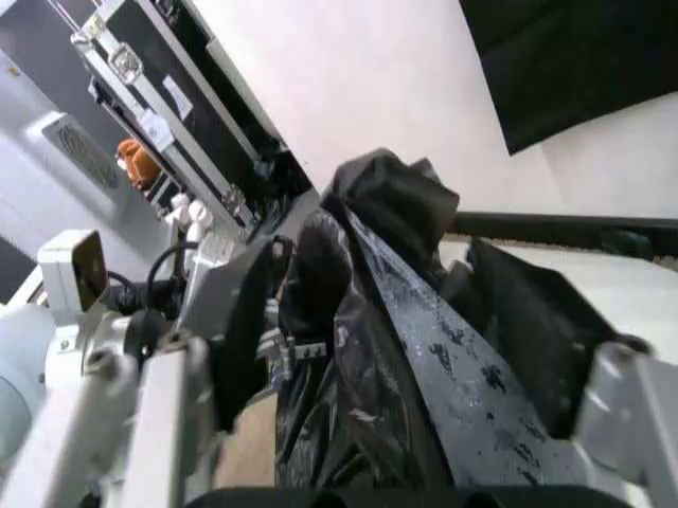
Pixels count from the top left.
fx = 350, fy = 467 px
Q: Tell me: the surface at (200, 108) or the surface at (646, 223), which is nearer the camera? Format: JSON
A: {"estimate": "surface at (646, 223)"}
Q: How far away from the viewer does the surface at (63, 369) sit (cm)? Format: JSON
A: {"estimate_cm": 26}
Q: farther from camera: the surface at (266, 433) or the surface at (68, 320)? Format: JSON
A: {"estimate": "surface at (266, 433)"}
